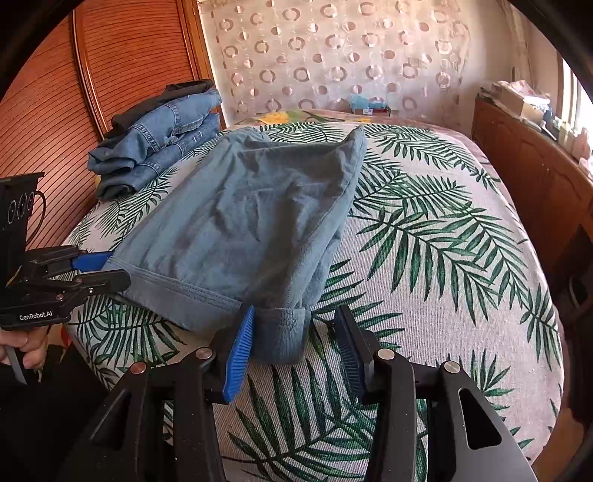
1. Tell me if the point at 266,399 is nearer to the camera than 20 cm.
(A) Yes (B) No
(A) Yes
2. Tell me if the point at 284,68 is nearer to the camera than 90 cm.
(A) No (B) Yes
(A) No
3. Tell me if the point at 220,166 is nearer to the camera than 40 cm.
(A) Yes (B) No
(A) Yes
